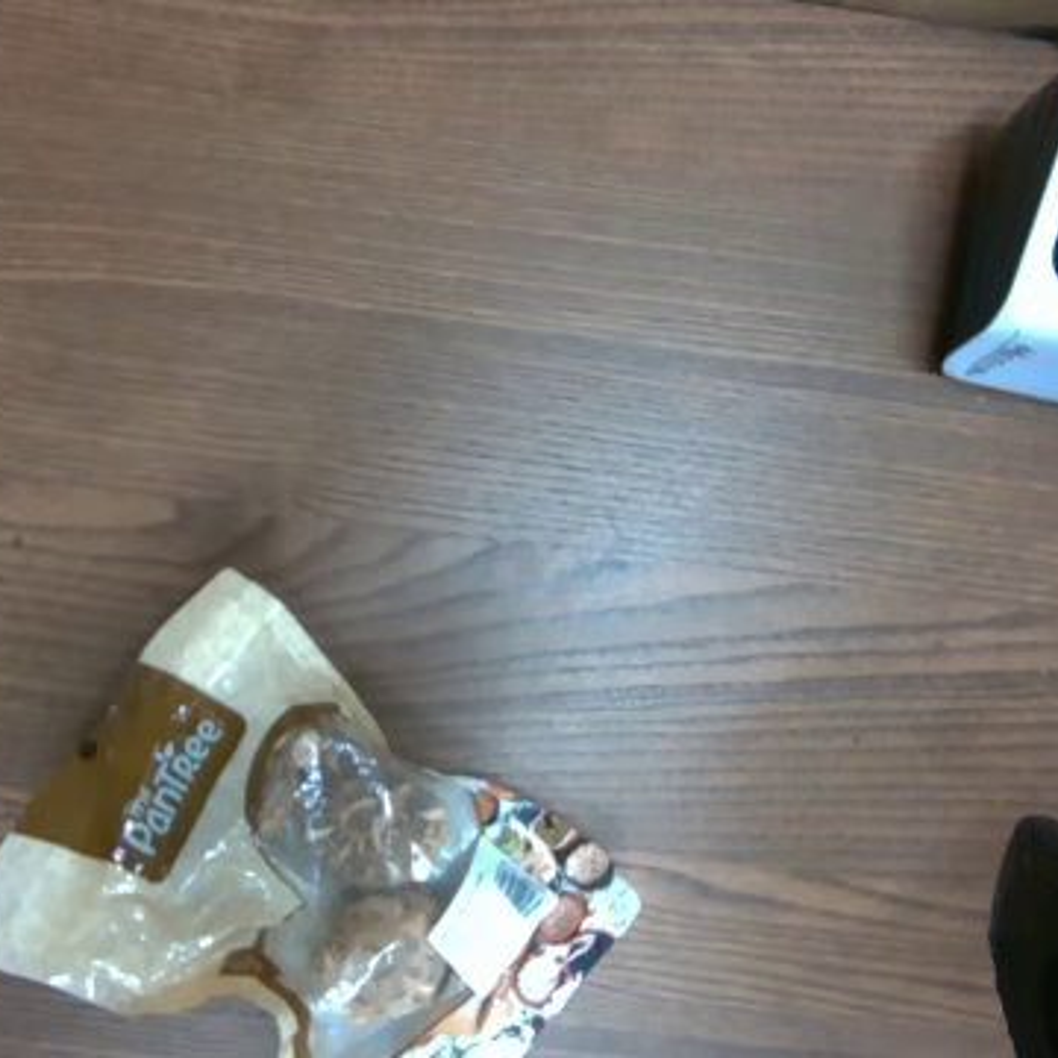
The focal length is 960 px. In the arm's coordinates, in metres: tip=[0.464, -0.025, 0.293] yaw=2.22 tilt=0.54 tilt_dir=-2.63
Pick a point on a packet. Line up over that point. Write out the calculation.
Packet: at (242, 862)
Spot straight below the gripper: (414, 669)
Offset right in the picture ≈ -0.062 m
Offset up in the picture ≈ -0.068 m
Picture right, in the arm's axes = (cos(yaw), sin(yaw)) = (cos(2.22), sin(2.22)) = (-0.605, 0.797)
Picture up, in the arm's axes = (-sin(yaw), cos(yaw)) = (-0.797, -0.605)
Move = offset right × picture right + offset up × picture up = -0.062 × (-0.605, 0.797) + (-0.068) × (-0.797, -0.605) = (0.092, -0.008) m
Goal = tip + move = (0.464, -0.025) + (0.092, -0.008) = (0.556, -0.033) m
Length of the move = √(0.092² + (-0.008)²) = 0.092 m
Lined up before moving (within 0.02 m)? 0.092 ≥ 0.02, so no
